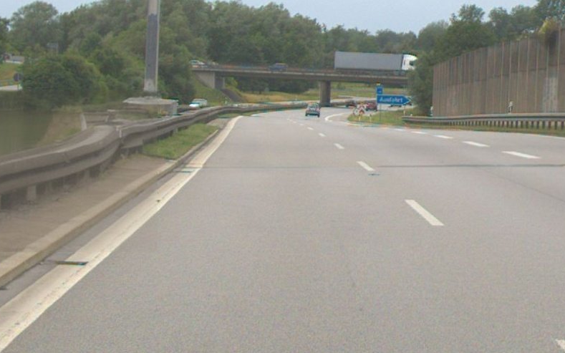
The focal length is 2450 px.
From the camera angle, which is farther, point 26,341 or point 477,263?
point 477,263

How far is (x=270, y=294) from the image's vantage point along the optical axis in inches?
708

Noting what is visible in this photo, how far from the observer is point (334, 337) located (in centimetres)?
1492

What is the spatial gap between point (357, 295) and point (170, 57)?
166 feet

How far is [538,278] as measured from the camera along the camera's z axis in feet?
64.6

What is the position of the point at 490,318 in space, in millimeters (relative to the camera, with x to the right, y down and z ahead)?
(1375, 934, 16257)

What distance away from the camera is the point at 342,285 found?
18884mm

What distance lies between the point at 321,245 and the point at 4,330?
28.1 feet

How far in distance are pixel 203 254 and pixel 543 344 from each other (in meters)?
7.80

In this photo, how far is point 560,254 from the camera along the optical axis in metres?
22.5

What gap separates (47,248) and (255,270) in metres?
2.13

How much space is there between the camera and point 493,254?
22380mm

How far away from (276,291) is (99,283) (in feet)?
4.88

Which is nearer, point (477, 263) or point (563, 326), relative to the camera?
point (563, 326)

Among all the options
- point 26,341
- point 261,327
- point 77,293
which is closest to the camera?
point 26,341

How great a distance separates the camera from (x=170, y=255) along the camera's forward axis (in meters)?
22.0

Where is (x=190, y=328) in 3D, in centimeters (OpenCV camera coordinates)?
(-58, 94, 1536)

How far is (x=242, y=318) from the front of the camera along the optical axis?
52.5ft

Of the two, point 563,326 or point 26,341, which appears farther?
point 563,326

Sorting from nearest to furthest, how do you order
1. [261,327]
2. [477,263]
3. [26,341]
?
[26,341] → [261,327] → [477,263]

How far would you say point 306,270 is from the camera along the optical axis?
2010 cm

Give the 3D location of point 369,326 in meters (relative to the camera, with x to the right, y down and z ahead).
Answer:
(0.55, 0.94, 15.54)

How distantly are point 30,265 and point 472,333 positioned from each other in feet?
16.4
